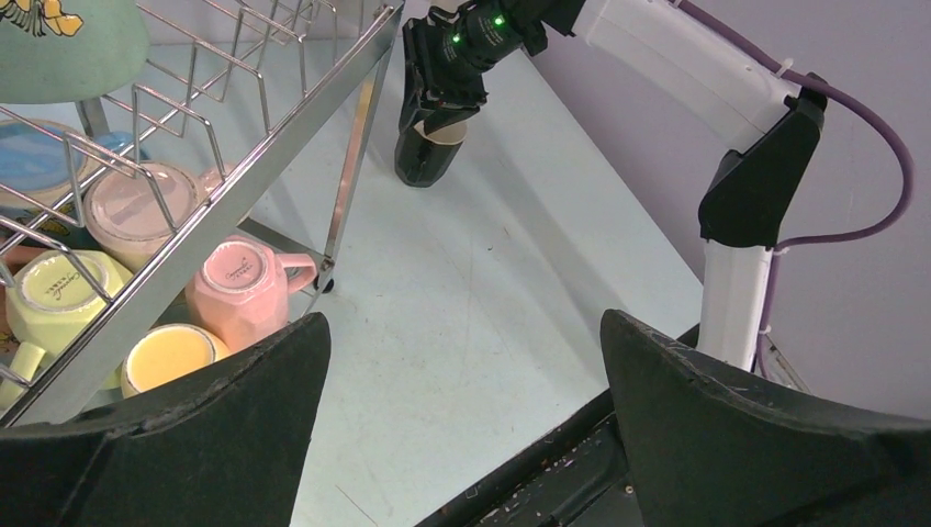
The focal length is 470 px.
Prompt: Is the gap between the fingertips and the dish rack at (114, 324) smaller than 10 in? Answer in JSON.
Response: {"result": true}

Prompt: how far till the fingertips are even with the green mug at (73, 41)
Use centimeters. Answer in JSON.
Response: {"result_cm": 10.1}

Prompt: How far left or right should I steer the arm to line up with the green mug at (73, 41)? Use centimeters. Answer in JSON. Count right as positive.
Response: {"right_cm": -15.1}

